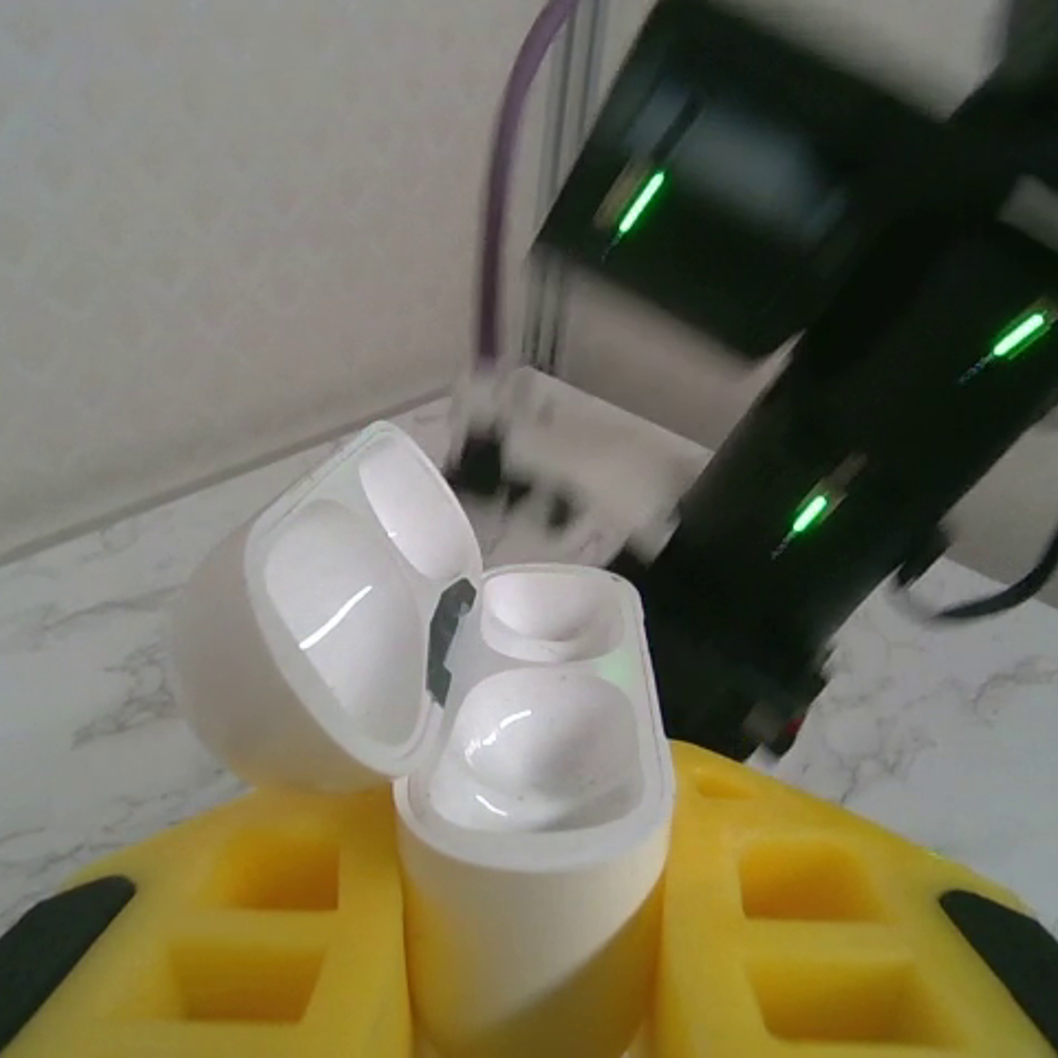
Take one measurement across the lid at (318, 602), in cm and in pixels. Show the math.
True size ≈ 2.3 cm
Edges: (253, 521), (434, 746)
Apparent size = √((434 - 253)² + (746 - 521)²) = 289 px
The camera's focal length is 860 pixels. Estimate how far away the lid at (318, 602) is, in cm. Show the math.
Depth = focal length · true size / apparent size = 860 · 2.3 / 289 = 6.8 cm
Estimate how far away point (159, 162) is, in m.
0.545
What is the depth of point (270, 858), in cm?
6.8
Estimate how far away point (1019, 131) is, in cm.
17.1
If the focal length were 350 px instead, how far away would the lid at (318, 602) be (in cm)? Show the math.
Depth = focal length · true size / apparent size = 350 · 2.3 / 289 = 2.8 cm
